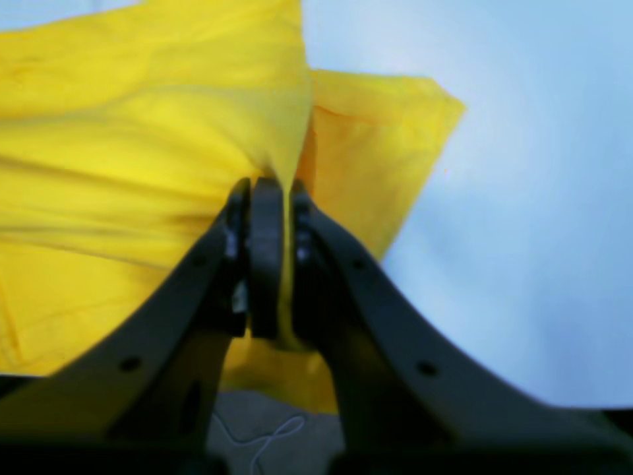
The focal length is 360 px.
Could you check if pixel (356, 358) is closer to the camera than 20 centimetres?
Yep.
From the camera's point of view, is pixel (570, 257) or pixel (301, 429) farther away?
pixel (301, 429)
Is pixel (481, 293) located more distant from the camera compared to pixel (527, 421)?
Yep.
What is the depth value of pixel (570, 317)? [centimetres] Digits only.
22.3
